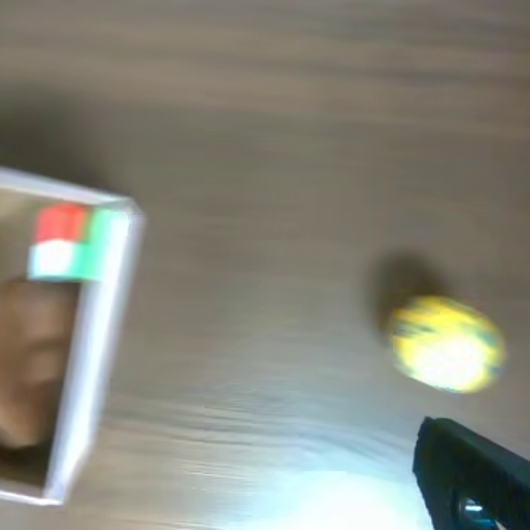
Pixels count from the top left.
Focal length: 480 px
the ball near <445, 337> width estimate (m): 0.063
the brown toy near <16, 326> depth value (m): 0.319
